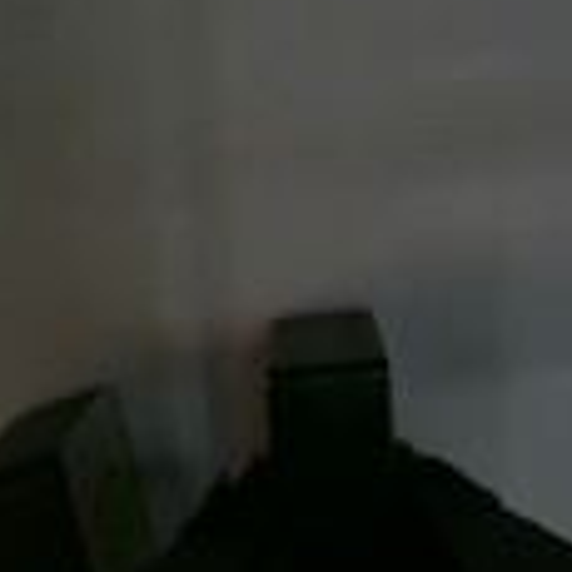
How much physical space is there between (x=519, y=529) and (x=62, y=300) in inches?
4.01

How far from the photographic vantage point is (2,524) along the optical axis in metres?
0.129

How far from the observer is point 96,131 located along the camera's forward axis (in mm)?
159

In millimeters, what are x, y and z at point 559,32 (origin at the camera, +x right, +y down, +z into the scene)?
(53, -36, 153)

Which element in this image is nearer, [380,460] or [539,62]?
[380,460]

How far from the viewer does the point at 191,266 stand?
0.162 m

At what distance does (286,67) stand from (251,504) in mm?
69

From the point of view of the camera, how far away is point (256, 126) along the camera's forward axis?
15.8 cm

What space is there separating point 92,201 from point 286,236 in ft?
0.131

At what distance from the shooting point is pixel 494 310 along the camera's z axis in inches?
6.35

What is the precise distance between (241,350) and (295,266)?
0.057ft

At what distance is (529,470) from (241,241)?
72mm

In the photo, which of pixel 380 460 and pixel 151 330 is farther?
pixel 151 330

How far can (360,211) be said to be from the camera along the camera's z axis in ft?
0.523

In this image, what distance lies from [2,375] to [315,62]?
8.2cm

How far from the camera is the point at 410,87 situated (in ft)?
0.511

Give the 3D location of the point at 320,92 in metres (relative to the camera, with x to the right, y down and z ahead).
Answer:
(0.007, -0.028, 0.157)

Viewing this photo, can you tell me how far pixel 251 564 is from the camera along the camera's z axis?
0.103 m

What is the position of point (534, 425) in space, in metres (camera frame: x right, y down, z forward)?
(0.053, 0.022, 0.164)

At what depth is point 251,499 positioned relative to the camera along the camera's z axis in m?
0.120
